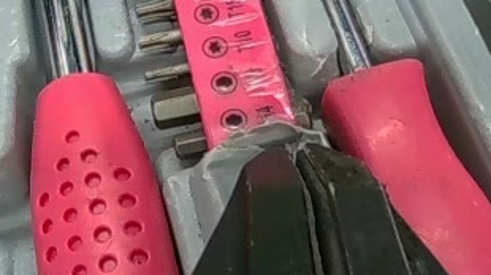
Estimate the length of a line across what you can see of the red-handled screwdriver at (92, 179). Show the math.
Physical span ≈ 1.9 cm
Edges: (30, 188), (154, 172)
Span in the image = √((154 − 30)² + (188 − 172)²) = 125 px
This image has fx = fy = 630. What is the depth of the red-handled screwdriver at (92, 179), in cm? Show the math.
Distance from the camera = focal length × physical span ÷ span in the image = 630 × 1.9 ÷ 125 = 9.6 cm
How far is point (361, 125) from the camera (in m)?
0.099
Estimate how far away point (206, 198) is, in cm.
9.2
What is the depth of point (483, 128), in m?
0.094
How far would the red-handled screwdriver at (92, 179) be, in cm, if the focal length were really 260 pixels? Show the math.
Distance from the camera = focal length × physical span ÷ span in the image = 260 × 1.9 ÷ 125 = 4.0 cm
